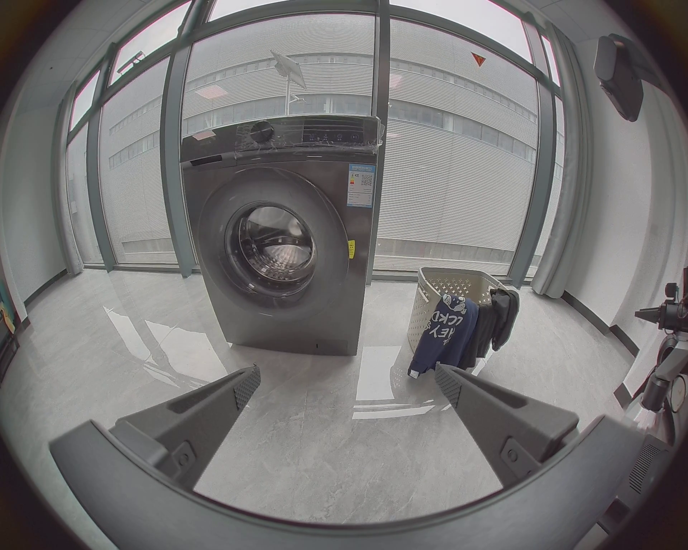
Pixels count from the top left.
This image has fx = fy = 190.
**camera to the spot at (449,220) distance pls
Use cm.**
127 centimeters.

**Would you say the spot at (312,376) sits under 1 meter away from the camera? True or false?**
True.

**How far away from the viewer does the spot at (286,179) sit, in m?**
0.44 meters.

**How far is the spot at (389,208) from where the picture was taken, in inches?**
49 inches.

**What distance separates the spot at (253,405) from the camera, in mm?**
524 millimeters.

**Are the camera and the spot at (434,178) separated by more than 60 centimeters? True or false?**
True.

